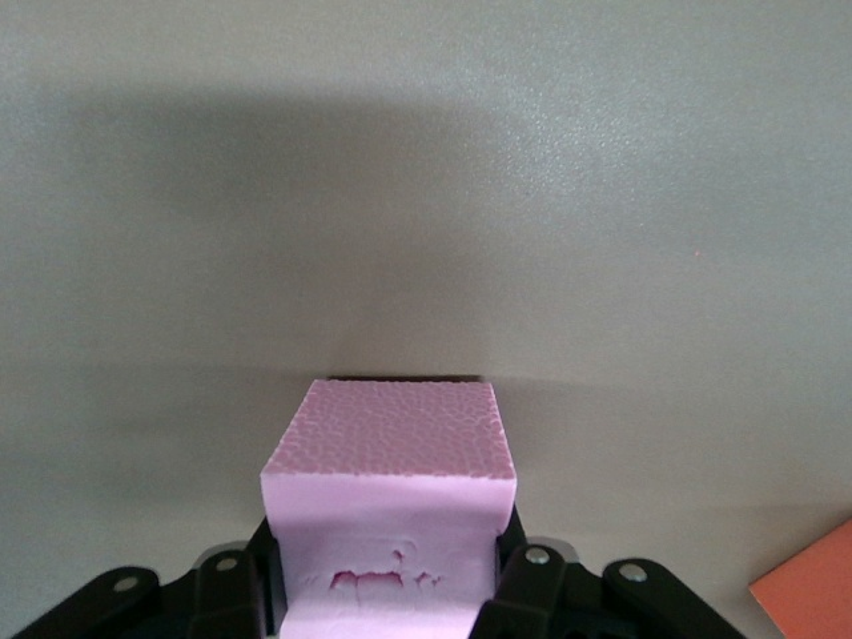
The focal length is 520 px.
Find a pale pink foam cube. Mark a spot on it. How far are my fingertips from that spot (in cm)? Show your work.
Where the fingertips would meet: pixel (395, 509), depth ≈ 16.4 cm
Pale pink foam cube: pixel (389, 479), depth ≈ 12.0 cm
Ahead = object depth - fingertip depth = 12.0 - 16.4 = -4.4 cm
Right of the fingertips ≈ 0.2 cm
Down from the fingertips ≈ -2.3 cm
Total distance = √(ahead² + right² + down²) = √((-4.4)² + 0.2² + (-2.3)²) = 5.0 cm
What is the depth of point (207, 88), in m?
0.148
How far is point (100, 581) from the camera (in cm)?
10.4
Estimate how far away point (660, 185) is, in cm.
16.2
